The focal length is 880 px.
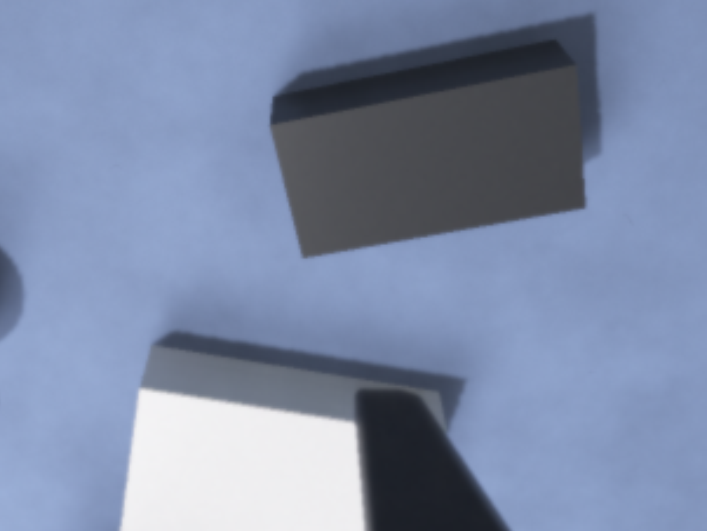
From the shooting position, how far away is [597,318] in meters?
0.411

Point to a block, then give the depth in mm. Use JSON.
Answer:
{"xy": [431, 149], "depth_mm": 330}

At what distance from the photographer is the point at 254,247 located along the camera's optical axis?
384 millimetres

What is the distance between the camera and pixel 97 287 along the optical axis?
0.392m

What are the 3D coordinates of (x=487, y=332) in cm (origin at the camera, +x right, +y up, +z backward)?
(6.1, -3.1, -41.3)

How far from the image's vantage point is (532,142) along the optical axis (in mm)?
330

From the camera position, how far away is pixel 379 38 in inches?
13.30

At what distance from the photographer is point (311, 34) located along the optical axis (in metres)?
0.336

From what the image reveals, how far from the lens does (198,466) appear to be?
40.6 centimetres

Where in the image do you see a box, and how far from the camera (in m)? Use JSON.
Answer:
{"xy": [247, 503], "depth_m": 0.420}

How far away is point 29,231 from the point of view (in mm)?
375
